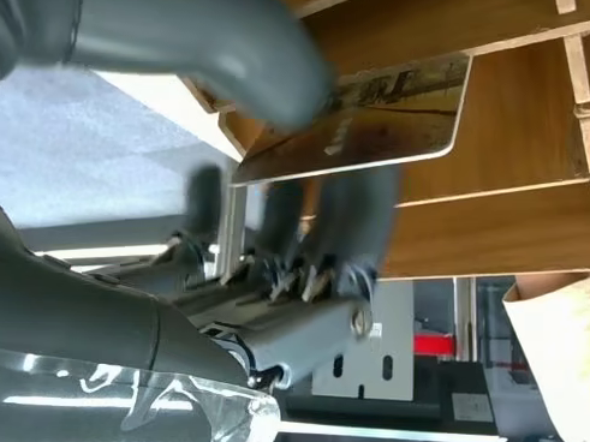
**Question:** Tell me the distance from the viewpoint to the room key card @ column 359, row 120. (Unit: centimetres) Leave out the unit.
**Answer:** 11.2

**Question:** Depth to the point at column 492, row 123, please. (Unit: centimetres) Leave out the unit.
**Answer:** 15.4

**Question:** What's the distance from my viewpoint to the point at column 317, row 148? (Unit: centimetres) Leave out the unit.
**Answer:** 11.1

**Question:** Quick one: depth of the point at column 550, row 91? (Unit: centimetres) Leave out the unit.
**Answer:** 14.8

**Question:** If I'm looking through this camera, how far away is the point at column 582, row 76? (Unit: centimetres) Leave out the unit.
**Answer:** 11.6

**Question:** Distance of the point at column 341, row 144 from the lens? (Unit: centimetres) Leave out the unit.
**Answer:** 10.8

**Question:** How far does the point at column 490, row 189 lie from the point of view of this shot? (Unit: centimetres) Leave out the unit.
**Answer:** 14.9

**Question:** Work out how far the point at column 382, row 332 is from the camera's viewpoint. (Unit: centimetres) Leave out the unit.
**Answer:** 102.4

